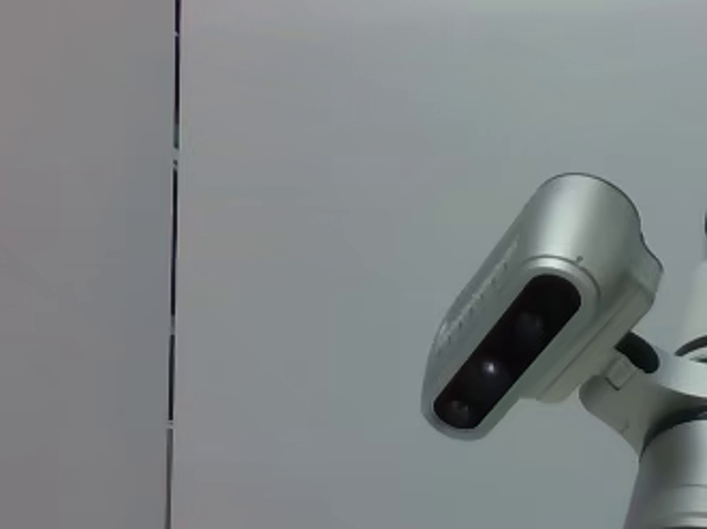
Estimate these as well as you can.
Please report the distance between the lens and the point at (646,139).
824 millimetres
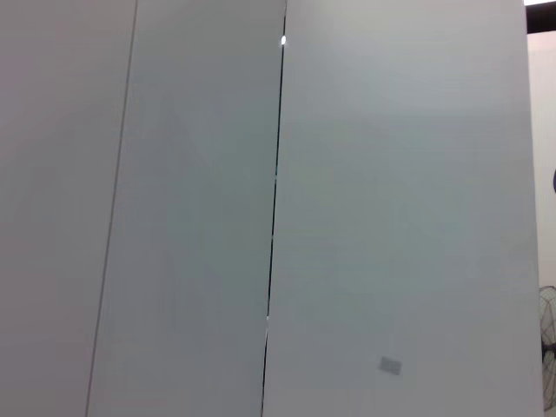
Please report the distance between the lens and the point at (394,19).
952 millimetres
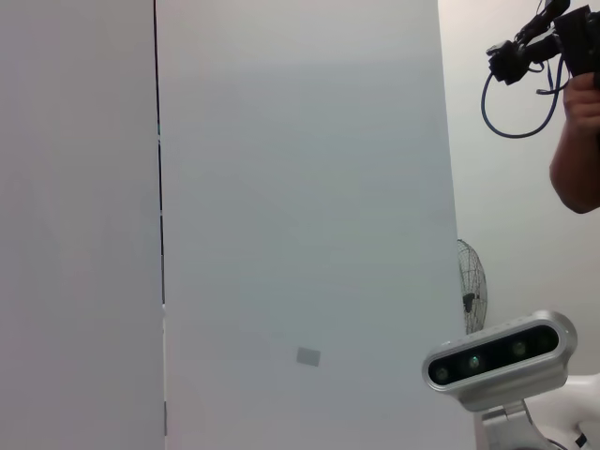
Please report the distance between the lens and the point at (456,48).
2761 millimetres
